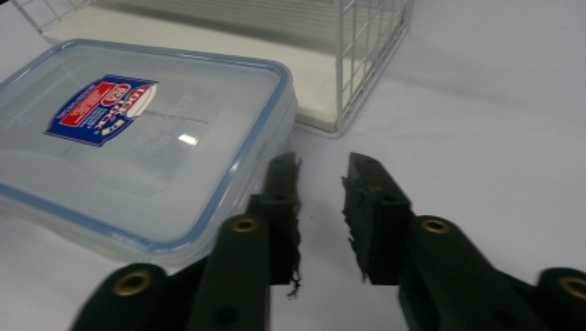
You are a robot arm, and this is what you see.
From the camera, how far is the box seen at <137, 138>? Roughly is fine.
~16 centimeters
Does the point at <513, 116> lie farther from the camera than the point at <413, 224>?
Yes
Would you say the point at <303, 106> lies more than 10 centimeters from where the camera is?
Yes
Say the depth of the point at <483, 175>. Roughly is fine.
~19 centimeters
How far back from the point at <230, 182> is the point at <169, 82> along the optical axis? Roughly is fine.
~7 centimeters
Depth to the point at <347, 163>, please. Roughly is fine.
~21 centimeters
